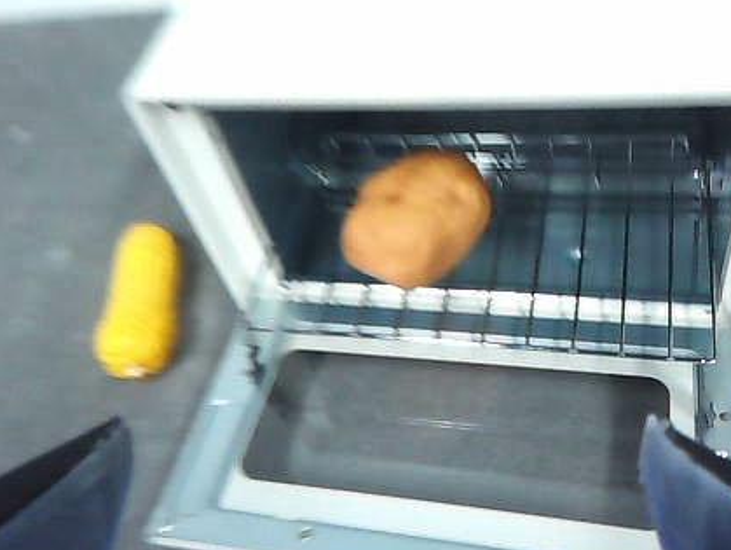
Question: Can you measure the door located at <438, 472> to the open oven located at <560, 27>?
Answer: Approximately 10 in.

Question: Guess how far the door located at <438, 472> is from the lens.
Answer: That's 17 in.

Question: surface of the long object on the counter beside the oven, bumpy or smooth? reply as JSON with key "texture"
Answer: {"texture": "bumpy"}

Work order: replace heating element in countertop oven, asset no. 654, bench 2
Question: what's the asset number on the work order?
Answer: asset no. 654

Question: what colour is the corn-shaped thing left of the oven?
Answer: bright yellow

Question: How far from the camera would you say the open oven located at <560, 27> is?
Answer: Roughly 14 in from the viewpoint.

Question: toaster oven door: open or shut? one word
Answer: Open

